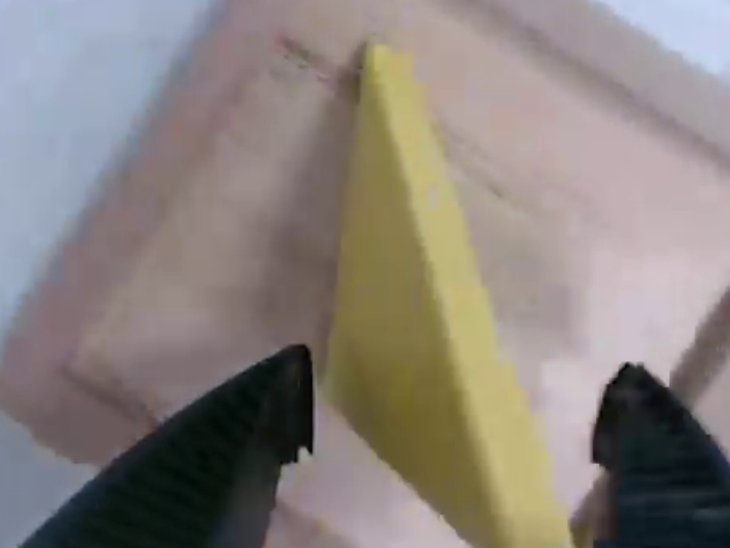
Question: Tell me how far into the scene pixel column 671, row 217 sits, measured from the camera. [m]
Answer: 0.150 m.

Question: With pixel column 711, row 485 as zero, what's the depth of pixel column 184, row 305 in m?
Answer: 0.057 m.

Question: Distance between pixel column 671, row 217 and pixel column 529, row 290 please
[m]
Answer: 0.032 m.

